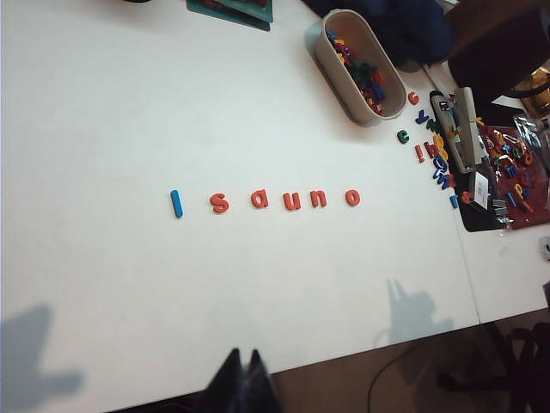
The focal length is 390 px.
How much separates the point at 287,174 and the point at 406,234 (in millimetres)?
231

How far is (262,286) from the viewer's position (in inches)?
18.70

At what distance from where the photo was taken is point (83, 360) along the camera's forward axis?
0.363 metres

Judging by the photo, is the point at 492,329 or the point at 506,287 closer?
the point at 506,287

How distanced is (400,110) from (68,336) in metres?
0.548

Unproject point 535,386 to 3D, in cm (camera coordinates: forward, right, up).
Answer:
(141.3, 92.0, -65.0)

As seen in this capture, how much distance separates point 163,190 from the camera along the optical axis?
444 mm

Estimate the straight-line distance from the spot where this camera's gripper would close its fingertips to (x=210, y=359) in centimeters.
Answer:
35.6

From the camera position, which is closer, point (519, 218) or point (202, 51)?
point (202, 51)

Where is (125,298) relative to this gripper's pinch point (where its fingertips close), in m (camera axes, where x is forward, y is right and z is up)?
(0.300, -0.148, -0.054)

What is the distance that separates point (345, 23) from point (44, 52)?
1.466 ft

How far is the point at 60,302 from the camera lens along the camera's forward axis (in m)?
0.366

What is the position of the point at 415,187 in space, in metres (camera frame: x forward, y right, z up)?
(0.676, 0.230, 0.035)

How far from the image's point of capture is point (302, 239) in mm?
524

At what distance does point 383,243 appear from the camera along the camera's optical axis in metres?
0.599

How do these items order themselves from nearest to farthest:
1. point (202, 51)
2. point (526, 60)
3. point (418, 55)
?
point (202, 51) → point (418, 55) → point (526, 60)

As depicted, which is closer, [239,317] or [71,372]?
[71,372]

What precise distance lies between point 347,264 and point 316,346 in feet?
0.401

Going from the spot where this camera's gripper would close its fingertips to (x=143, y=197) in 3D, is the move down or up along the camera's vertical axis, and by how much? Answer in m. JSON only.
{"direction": "up", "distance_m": 0.049}

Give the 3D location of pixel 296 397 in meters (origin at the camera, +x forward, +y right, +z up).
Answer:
(1.202, 0.045, -0.581)

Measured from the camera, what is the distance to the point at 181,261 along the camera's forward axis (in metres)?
0.433

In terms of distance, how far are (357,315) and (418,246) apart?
178 mm

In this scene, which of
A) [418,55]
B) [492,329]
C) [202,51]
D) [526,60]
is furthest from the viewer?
[492,329]

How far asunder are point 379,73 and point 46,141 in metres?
0.509

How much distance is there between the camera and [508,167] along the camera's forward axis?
2.736 ft

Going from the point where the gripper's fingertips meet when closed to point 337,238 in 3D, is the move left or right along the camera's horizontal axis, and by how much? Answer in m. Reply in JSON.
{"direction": "right", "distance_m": 0.088}

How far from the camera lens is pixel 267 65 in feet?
1.892
